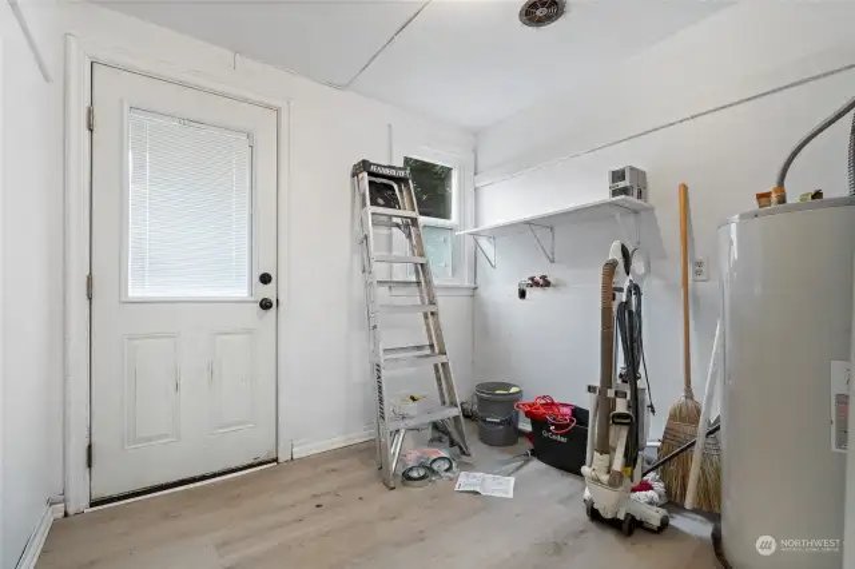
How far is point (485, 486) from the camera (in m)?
2.031
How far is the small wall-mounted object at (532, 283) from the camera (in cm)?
285.1
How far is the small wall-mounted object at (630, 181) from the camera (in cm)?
216.6
